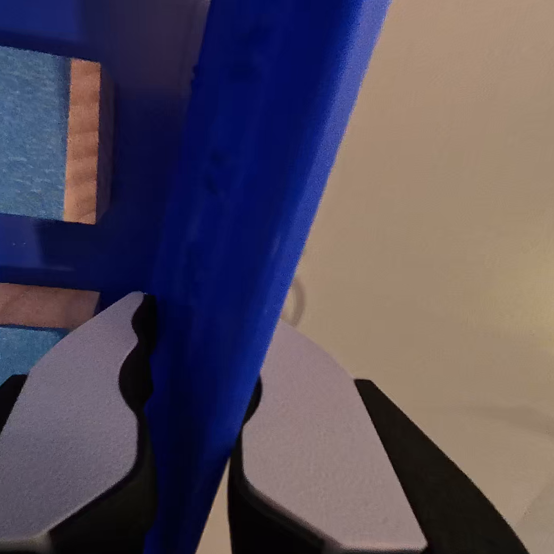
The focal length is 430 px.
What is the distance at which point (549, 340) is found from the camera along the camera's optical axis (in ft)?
0.728

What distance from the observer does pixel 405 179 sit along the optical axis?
18.0cm

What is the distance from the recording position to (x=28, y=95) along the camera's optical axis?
106 mm

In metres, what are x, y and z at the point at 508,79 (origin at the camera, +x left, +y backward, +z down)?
(-0.075, -0.178, -0.064)

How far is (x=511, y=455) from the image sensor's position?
244 mm

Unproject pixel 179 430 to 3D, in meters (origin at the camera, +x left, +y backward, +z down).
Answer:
(0.024, -0.096, 0.038)

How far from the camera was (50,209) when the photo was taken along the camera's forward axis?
113mm

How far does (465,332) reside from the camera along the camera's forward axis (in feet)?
0.688

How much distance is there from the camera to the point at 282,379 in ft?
0.302

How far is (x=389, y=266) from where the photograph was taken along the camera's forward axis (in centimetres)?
19.0

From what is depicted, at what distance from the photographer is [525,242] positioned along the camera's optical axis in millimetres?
202
